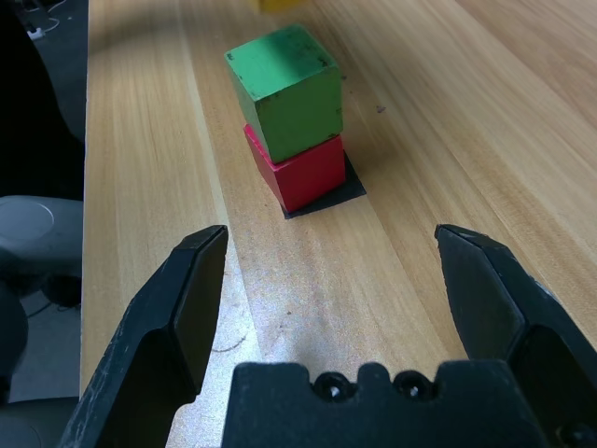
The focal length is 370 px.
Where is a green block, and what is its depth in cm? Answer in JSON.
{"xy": [286, 83], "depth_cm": 15.0}
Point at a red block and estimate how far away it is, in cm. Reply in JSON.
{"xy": [299, 179], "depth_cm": 19.2}
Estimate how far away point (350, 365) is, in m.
0.163
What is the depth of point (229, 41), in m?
0.305
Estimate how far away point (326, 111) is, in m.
0.167
